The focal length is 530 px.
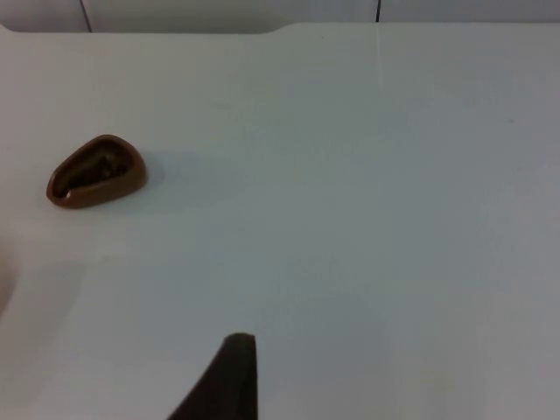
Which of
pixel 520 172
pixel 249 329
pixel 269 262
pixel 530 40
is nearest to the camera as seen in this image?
pixel 249 329

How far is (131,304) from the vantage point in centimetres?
45.0

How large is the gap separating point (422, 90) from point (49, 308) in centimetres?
46.3

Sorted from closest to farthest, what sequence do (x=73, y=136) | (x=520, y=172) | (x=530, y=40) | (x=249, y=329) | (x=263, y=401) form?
(x=263, y=401) < (x=249, y=329) < (x=520, y=172) < (x=73, y=136) < (x=530, y=40)

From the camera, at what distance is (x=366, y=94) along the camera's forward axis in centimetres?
63.0

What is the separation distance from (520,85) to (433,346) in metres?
0.374

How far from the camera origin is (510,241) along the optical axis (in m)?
0.482

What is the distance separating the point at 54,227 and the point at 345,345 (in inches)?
11.58

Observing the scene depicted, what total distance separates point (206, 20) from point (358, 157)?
335 mm

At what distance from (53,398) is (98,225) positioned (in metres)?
0.168

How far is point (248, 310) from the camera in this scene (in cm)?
44.3

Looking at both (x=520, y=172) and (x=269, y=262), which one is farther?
(x=520, y=172)

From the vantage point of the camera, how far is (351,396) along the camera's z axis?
0.392m

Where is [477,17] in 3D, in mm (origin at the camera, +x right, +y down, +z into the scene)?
(265, -277, 719)

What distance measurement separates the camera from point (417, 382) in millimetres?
397

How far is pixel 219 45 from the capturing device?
706mm

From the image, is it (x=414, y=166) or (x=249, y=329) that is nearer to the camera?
(x=249, y=329)

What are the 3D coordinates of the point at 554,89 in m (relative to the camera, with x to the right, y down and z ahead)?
(0.319, -0.158, 0.625)

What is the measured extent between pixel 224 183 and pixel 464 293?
250 mm

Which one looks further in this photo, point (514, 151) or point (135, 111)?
point (135, 111)

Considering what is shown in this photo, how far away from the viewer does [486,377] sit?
0.399m

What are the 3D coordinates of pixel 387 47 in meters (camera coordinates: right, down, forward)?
(0.139, -0.229, 0.692)

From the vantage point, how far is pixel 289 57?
684 millimetres
